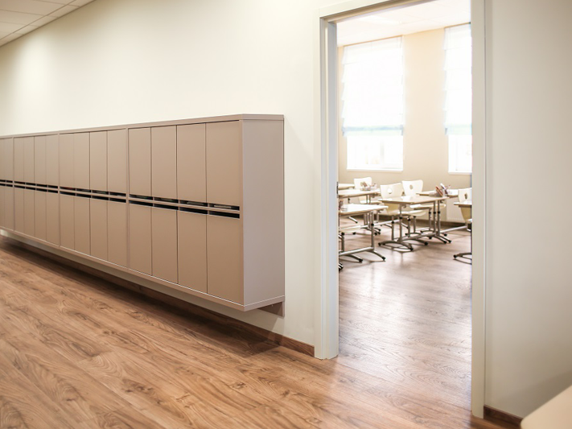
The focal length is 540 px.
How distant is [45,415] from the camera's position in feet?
9.14

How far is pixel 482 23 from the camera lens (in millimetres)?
2590

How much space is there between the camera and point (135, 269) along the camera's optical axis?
4.78 meters

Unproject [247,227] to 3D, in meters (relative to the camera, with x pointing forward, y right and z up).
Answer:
(3.57, -0.26, -0.09)

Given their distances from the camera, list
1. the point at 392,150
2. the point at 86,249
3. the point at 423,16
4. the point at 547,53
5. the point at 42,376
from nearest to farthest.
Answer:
the point at 547,53, the point at 42,376, the point at 86,249, the point at 423,16, the point at 392,150

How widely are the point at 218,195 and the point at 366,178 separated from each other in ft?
19.6

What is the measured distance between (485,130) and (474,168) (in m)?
0.19

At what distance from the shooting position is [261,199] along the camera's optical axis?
144 inches

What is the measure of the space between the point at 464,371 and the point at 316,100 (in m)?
1.95

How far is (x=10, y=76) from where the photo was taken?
8355 mm

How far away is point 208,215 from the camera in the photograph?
3.86 m

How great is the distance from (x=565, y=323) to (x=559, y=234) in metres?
0.41

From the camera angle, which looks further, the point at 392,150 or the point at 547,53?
the point at 392,150

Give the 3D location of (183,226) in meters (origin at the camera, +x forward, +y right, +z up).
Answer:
(4.11, -0.78, -0.09)

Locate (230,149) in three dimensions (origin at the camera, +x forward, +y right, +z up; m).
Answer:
(3.61, -0.37, 0.44)

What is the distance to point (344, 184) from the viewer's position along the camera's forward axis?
9.45 metres

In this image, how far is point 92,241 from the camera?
18.0 ft

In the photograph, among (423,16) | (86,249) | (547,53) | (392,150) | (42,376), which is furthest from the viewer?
(392,150)

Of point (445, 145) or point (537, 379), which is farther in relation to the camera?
point (445, 145)

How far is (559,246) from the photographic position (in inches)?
96.3

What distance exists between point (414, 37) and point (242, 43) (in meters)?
6.44

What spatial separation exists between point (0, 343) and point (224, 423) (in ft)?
6.89
